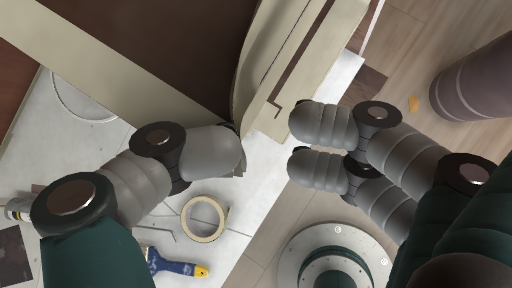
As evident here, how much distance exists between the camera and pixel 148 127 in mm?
124

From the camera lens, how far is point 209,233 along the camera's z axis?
28.34 inches

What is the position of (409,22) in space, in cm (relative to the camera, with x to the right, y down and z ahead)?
(61.3, -48.5, 133.3)

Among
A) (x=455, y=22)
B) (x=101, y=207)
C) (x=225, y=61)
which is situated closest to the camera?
(x=101, y=207)

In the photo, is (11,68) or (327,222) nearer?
(11,68)

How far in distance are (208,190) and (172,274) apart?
0.681 feet

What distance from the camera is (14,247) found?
826mm

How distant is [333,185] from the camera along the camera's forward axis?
0.417 feet

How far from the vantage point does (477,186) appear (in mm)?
84

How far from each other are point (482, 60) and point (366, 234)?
759 millimetres

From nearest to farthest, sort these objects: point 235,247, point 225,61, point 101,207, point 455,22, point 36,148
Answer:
point 101,207 → point 225,61 → point 235,247 → point 36,148 → point 455,22

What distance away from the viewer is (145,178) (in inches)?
4.26

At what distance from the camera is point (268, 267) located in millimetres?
1471

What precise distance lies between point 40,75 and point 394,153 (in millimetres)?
913

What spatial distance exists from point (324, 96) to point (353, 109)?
0.567m

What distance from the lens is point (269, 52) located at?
5.22 inches

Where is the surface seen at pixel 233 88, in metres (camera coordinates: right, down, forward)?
(-0.009, -0.022, 0.133)

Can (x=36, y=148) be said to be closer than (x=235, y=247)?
No

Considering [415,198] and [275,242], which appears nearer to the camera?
[415,198]

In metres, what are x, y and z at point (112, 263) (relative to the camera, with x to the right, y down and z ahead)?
(-0.035, 0.029, 0.081)

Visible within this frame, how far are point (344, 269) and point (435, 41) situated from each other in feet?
3.139

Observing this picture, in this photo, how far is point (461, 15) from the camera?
1294 millimetres

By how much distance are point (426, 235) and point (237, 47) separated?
0.323ft
